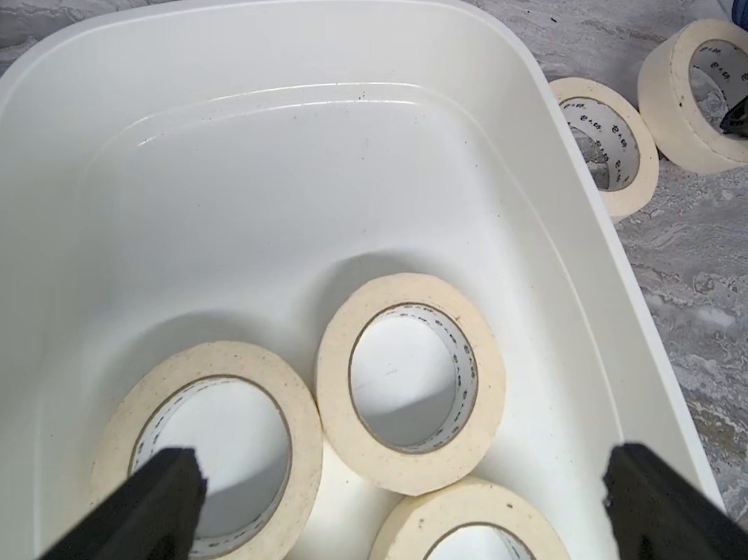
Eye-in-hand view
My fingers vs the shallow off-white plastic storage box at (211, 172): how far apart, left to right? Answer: 13.7cm to the left.
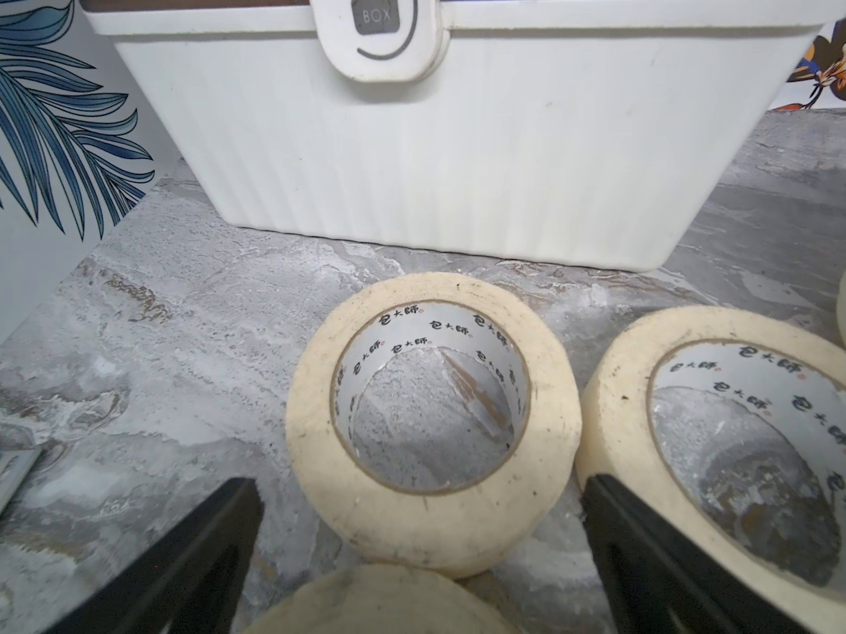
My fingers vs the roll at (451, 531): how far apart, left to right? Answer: 0.9cm to the right.
